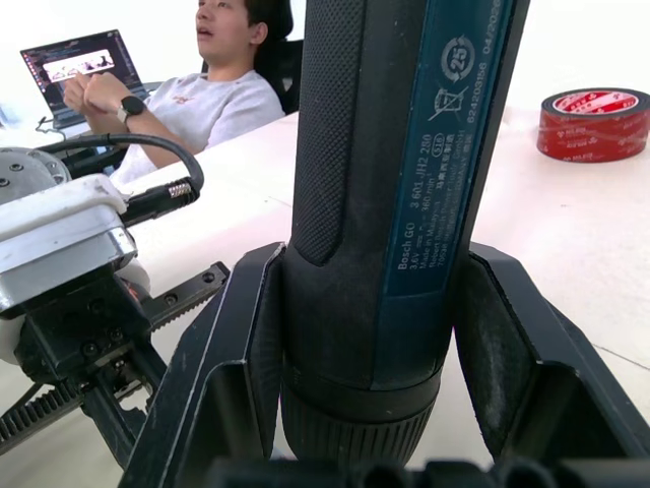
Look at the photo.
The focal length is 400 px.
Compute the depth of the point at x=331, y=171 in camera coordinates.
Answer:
Relative to the camera, the point at x=331, y=171 sits at a depth of 2.6 inches.
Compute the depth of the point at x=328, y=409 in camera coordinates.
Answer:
Relative to the camera, the point at x=328, y=409 sits at a depth of 3.3 inches.
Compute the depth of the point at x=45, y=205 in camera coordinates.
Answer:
Relative to the camera, the point at x=45, y=205 sits at a depth of 3.9 inches.
